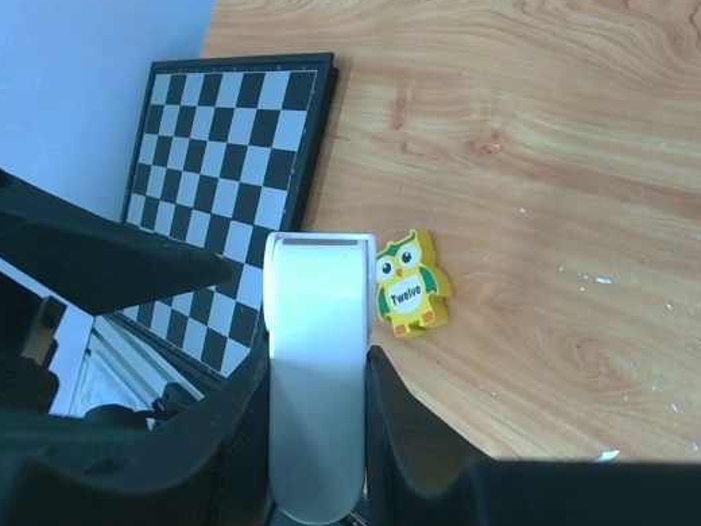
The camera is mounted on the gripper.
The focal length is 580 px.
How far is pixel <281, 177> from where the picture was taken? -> 20.3 inches
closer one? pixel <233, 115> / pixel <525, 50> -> pixel <525, 50>
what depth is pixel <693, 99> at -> 12.7 inches
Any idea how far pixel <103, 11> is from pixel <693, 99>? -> 23.6 inches
